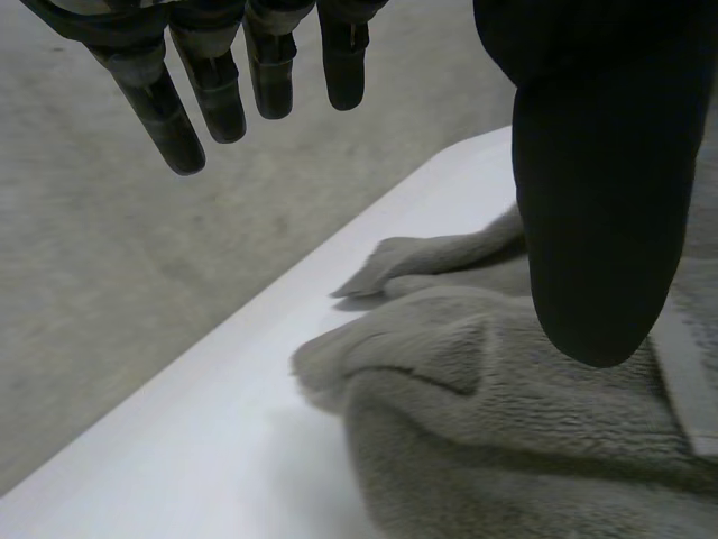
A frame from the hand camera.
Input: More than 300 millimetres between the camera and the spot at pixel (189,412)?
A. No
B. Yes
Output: B. Yes
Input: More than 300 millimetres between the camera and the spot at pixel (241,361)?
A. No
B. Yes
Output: B. Yes
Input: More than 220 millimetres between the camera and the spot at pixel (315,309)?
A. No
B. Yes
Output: B. Yes
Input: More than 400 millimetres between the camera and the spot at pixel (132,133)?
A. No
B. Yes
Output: B. Yes
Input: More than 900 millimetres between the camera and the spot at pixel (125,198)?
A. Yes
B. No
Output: B. No
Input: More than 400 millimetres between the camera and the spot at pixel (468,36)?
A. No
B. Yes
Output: B. Yes
